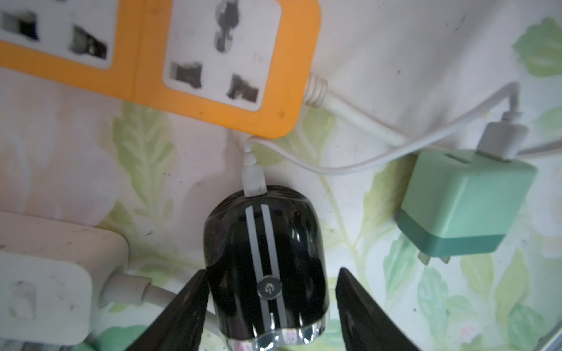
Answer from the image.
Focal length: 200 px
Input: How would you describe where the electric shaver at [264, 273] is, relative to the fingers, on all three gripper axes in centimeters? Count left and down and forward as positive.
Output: +0.4, -1.9, -1.0
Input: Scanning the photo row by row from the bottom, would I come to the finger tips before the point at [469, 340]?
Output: No
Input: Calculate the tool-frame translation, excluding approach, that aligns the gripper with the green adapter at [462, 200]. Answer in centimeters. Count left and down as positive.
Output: -8.5, -3.6
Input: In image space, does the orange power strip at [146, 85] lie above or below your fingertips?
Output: Above
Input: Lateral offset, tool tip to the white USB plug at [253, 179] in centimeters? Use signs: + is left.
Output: +1.0
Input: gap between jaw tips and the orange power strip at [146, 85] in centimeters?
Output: 9.3
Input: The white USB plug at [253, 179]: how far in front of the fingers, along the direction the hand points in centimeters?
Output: 1.9
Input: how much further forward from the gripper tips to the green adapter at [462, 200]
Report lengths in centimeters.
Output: 1.1
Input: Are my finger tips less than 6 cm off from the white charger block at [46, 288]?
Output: No
